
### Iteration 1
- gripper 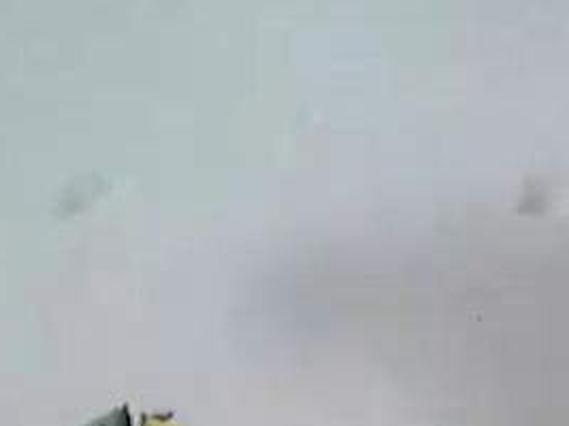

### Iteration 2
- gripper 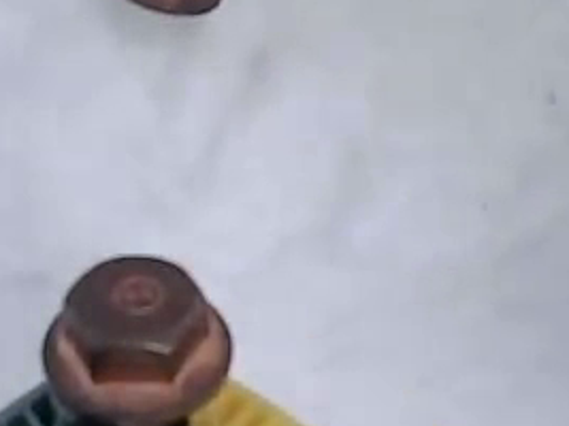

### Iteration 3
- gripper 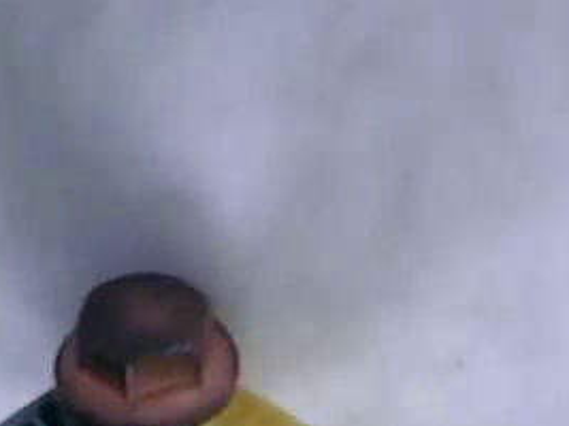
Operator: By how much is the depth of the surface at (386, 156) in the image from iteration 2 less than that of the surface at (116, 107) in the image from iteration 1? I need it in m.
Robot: 0.167 metres.
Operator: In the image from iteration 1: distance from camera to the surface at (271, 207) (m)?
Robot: 0.294 metres.
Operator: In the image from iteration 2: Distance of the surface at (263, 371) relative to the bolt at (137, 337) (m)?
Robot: 0.100 metres.
